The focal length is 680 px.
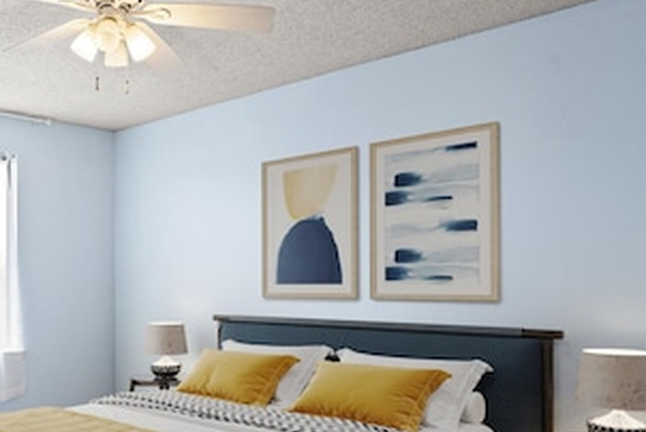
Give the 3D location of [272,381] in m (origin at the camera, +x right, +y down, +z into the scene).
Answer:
(-0.30, 0.99, 3.99)

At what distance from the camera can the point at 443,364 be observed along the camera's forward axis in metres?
3.70

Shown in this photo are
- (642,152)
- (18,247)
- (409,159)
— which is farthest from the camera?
(18,247)

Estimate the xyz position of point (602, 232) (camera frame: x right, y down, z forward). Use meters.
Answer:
(1.33, 0.10, 3.61)

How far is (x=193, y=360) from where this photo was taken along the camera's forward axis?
529cm

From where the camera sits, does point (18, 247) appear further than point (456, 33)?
Yes

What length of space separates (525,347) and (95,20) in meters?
2.61

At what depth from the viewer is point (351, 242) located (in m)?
4.44

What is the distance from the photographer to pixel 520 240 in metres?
3.85

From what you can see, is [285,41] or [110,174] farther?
[110,174]

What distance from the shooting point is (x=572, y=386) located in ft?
11.8

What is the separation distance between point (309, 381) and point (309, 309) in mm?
719

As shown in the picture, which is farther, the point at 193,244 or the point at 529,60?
the point at 193,244

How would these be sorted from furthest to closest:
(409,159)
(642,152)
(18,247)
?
(18,247), (409,159), (642,152)

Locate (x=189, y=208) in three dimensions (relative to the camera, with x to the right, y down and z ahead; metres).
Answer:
(-1.09, -0.06, 5.45)

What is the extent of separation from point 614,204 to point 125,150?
4040 millimetres

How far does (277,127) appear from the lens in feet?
16.2

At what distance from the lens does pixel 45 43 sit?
3.16 meters

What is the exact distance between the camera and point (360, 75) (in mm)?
4533

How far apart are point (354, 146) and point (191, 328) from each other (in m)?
1.99

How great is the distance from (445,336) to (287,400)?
975 mm

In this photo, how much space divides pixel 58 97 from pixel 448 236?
295 cm

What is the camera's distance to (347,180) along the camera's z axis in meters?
4.49
